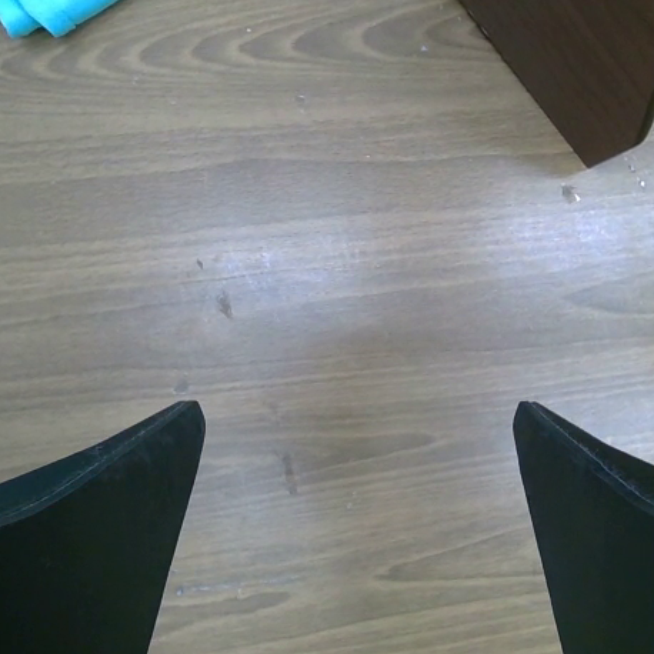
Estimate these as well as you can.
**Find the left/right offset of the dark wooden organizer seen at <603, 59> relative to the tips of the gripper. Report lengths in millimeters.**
right by 100 mm

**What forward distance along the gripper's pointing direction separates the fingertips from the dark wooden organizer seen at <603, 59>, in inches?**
6 in

